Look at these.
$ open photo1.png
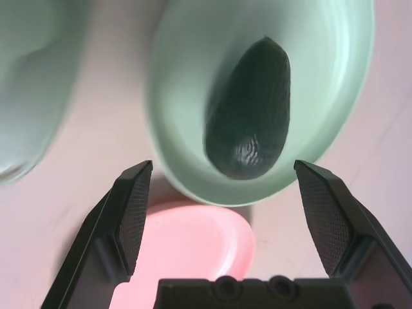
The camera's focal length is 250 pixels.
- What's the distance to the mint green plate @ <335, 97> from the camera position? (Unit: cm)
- Close to 21.3 cm.
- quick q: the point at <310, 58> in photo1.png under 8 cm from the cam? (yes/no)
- No.
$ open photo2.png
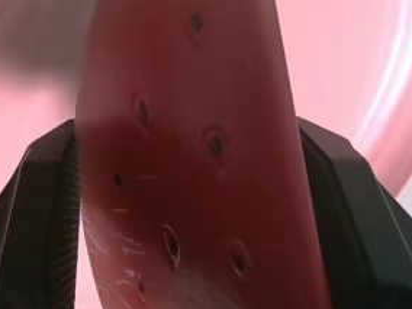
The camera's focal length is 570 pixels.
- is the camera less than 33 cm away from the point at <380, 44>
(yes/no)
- Yes.
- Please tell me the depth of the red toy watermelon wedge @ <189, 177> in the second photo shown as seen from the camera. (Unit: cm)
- The red toy watermelon wedge @ <189, 177> in the second photo shown sits about 9.6 cm away.
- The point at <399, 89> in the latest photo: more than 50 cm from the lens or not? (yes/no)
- No.
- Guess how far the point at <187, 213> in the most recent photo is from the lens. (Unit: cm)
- The depth is 9.9 cm.
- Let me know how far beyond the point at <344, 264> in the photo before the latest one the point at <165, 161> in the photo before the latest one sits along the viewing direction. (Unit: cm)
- By about 10.2 cm.
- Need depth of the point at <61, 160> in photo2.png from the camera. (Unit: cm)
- The point at <61, 160> in photo2.png sits about 10.3 cm away.
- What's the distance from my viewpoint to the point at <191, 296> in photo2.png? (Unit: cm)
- It's about 10.7 cm away.
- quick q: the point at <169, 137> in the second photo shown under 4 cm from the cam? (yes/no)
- No.
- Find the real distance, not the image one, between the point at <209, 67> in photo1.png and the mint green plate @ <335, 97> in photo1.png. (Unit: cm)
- Just about 11.9 cm.
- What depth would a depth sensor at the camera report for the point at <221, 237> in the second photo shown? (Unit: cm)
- Roughly 9.4 cm from the viewpoint.
